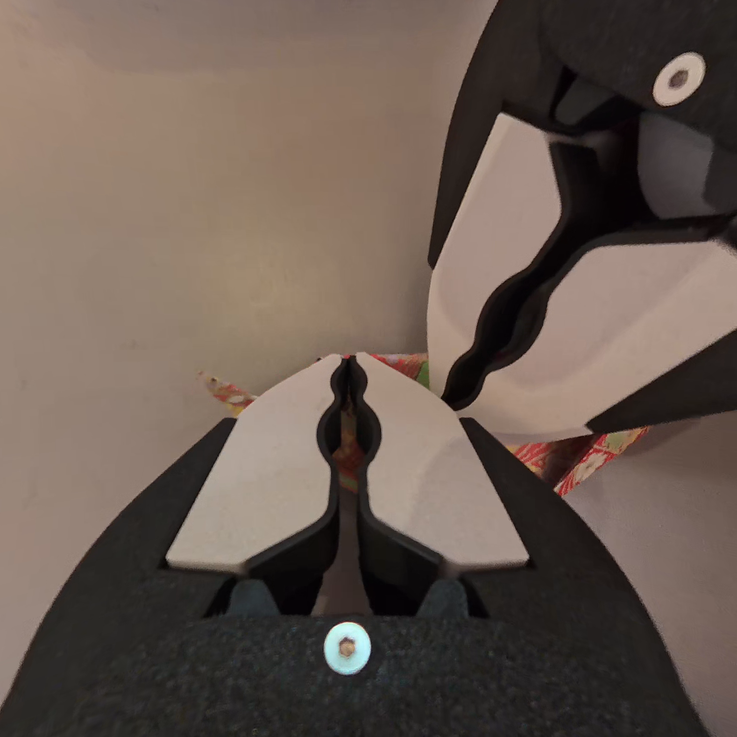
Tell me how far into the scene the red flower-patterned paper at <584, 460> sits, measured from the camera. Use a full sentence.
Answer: The red flower-patterned paper at <584, 460> has a depth from the camera of 136 millimeters.
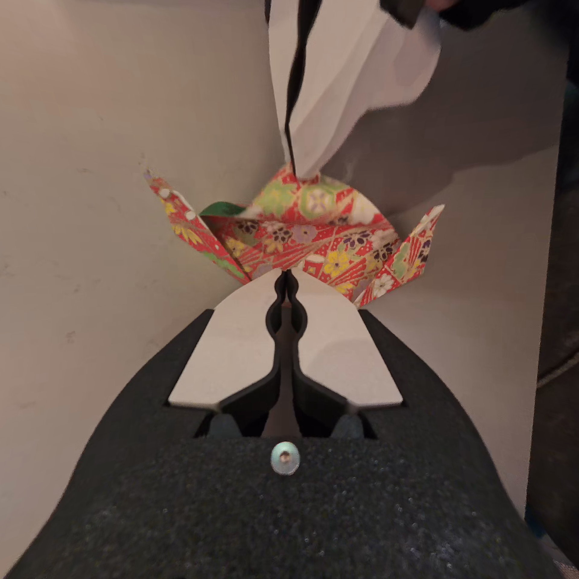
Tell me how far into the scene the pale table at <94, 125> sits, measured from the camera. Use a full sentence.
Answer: The pale table at <94, 125> has a depth from the camera of 151 millimeters.
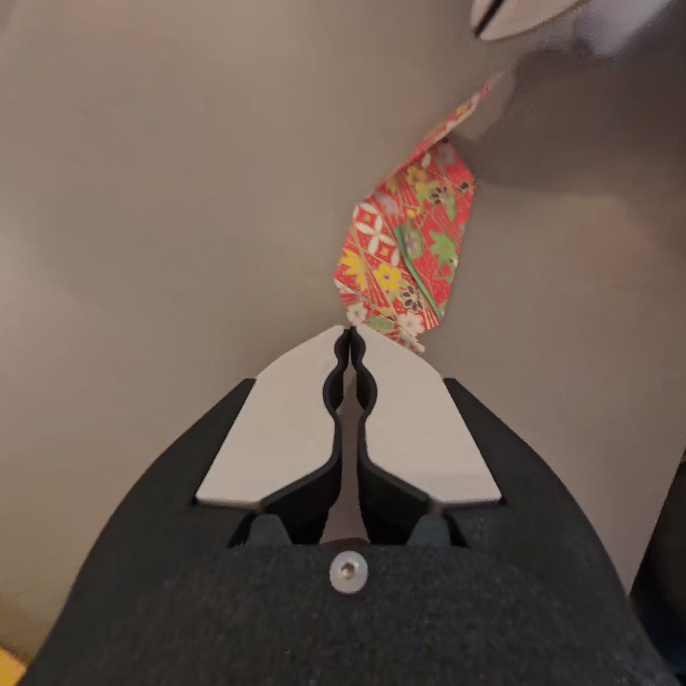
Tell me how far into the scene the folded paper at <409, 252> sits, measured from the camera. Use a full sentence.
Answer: The folded paper at <409, 252> has a depth from the camera of 180 millimeters.
